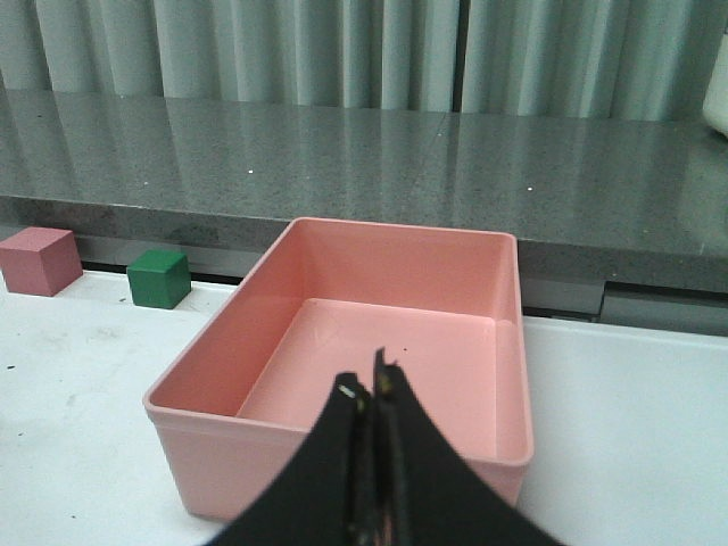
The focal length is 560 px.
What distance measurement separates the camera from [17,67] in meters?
1.345

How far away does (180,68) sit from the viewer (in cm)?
125.8

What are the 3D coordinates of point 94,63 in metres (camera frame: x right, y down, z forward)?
(-0.629, -0.466, 1.339)

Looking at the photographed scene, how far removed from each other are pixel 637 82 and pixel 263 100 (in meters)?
0.776

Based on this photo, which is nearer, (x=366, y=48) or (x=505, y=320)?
(x=505, y=320)

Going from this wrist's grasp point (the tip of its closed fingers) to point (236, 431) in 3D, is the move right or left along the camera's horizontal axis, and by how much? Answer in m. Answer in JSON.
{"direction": "left", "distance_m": 0.078}

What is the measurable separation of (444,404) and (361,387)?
0.407 metres

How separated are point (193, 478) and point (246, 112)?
2.954 ft

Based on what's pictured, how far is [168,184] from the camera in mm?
740

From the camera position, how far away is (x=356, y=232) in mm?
600

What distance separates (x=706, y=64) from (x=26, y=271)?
3.839 ft

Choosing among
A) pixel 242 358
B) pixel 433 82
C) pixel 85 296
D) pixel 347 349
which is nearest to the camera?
pixel 242 358

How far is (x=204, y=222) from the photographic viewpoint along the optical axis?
2.152 feet

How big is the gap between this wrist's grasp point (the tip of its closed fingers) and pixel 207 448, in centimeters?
27.1

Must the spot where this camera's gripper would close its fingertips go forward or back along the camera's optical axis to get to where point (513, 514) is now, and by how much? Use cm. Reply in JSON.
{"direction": "back", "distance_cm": 5.0}

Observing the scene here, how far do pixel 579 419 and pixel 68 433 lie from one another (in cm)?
43.1

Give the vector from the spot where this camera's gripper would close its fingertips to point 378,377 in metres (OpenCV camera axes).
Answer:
(0.001, -0.008, -0.004)

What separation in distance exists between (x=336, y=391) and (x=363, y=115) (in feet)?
3.480

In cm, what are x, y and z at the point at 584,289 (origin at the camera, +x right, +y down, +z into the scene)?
(24.2, 3.2, 61.0)

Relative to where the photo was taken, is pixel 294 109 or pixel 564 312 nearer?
pixel 564 312

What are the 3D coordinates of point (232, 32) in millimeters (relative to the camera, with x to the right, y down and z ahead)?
(-272, -484, 1201)

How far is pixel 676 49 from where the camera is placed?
3.397 ft

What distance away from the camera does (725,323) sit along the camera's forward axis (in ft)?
1.940

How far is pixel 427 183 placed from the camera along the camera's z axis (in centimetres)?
75.2

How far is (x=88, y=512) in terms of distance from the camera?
40.2 centimetres

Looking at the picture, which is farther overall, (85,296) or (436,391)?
(85,296)

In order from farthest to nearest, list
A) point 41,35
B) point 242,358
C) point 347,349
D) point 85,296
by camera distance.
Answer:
point 41,35
point 85,296
point 347,349
point 242,358
